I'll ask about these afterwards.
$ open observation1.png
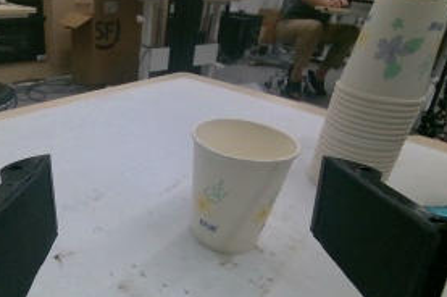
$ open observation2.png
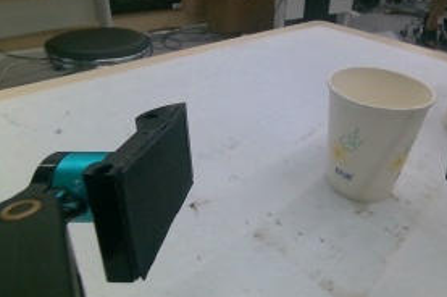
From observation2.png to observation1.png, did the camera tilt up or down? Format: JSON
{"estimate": "up"}
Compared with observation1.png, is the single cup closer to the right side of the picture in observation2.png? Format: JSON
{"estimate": "yes"}
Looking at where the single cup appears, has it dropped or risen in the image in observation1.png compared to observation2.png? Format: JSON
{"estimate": "dropped"}
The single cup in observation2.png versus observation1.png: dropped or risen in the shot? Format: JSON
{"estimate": "risen"}
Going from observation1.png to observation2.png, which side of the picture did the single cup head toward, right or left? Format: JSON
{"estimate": "right"}
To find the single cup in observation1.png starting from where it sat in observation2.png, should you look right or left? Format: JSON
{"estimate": "left"}
